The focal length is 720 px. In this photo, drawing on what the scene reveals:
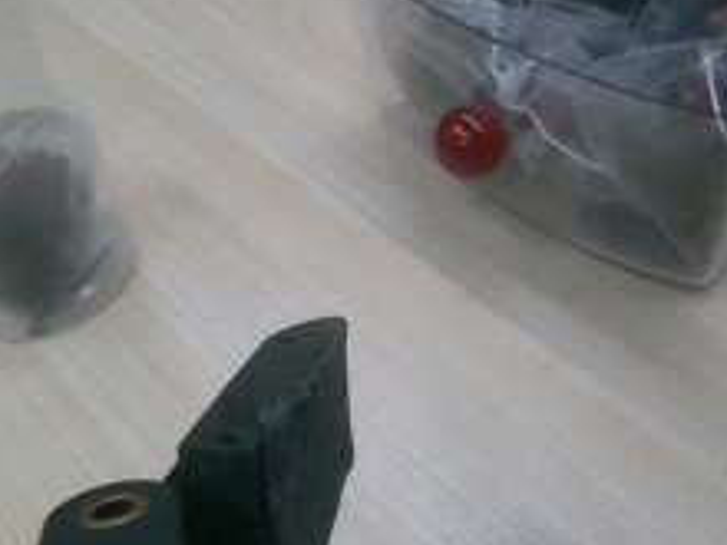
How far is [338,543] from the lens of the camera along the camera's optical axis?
5.62 inches

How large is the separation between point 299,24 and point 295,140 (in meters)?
0.065

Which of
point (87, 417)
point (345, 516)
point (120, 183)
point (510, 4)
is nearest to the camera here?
point (345, 516)

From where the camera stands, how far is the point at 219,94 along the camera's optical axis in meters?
0.246

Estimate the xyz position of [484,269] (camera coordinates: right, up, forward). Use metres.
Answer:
(0.032, 0.001, 0.185)

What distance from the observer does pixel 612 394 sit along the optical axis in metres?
0.156

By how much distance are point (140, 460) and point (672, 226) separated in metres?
0.128

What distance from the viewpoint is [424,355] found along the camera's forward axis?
0.170 meters

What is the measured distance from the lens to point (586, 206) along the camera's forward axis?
168mm

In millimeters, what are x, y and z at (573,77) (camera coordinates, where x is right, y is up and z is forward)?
(43, 40, 145)

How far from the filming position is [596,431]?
0.151 meters

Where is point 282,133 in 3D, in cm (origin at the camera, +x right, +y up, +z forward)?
(-2.3, 4.2, 23.0)

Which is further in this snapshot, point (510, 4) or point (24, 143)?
point (510, 4)

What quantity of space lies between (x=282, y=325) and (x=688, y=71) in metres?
0.109

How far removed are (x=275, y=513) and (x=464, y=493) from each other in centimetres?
8.4

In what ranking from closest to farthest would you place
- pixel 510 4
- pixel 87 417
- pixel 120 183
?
pixel 87 417, pixel 510 4, pixel 120 183

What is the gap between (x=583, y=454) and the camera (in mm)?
148

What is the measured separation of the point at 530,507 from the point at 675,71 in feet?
0.313

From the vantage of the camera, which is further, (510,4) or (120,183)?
(120,183)

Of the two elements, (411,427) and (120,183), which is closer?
(411,427)

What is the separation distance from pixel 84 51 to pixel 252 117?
2.94 inches

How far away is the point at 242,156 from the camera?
22.4 centimetres

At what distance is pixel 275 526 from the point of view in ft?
0.232
